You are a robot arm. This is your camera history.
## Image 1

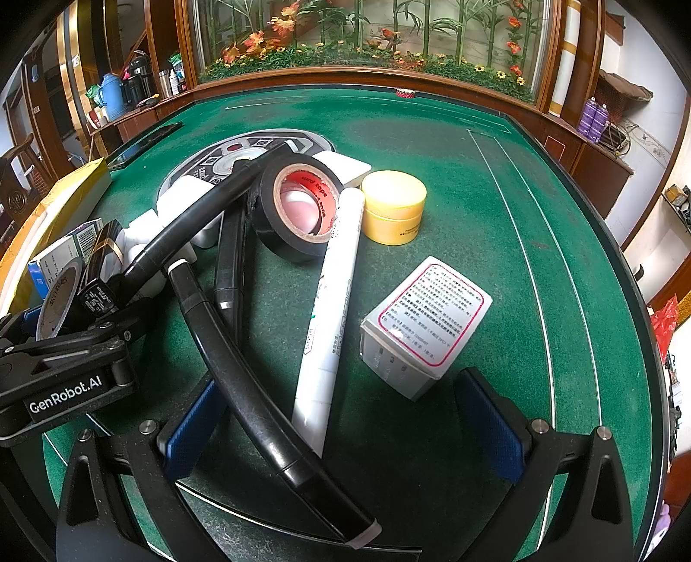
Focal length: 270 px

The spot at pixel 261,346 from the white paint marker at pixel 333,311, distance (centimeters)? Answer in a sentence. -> As the crow flies, the spot at pixel 261,346 to the white paint marker at pixel 333,311 is 4.2cm.
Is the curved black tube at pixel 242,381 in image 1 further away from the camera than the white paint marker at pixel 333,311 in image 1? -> no
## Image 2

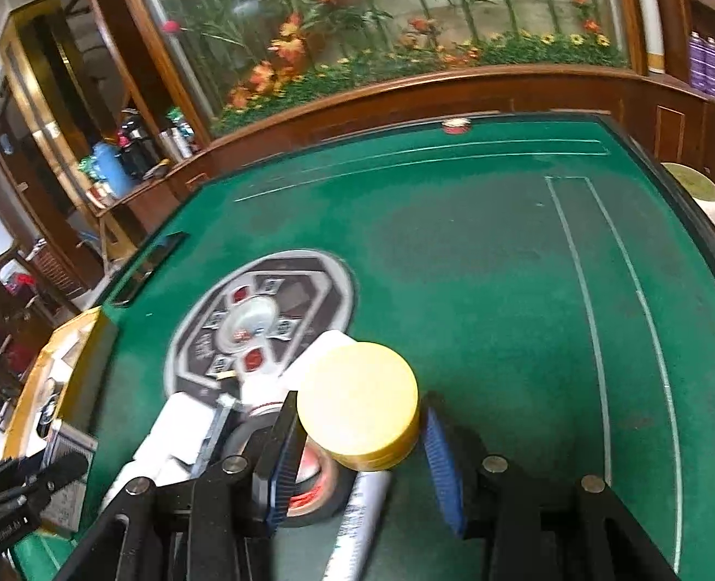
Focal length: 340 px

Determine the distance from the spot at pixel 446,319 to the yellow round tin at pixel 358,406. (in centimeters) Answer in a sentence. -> The estimated distance from the yellow round tin at pixel 358,406 to the spot at pixel 446,319 is 13.1cm.
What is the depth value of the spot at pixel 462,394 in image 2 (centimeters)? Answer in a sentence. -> The camera's distance to the spot at pixel 462,394 in image 2 comes out to 17.3cm.
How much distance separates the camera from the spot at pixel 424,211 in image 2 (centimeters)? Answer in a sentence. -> Relative to the camera, the spot at pixel 424,211 in image 2 sits at a depth of 31.4cm.
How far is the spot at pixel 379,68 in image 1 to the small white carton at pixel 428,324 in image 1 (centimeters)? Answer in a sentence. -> Going straight from the spot at pixel 379,68 in image 1 to the small white carton at pixel 428,324 in image 1 covers 126.0cm.
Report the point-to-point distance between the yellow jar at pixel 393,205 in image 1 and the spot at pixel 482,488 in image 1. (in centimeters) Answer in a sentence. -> The yellow jar at pixel 393,205 in image 1 and the spot at pixel 482,488 in image 1 sit about 15.1cm from each other.
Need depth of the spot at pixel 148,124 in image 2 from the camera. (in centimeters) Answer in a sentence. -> Along the camera's viewing axis, the spot at pixel 148,124 in image 2 is 128.2cm out.
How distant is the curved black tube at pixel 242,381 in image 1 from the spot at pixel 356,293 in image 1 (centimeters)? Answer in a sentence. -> The actual distance between the spot at pixel 356,293 in image 1 and the curved black tube at pixel 242,381 in image 1 is close to 7.8cm.
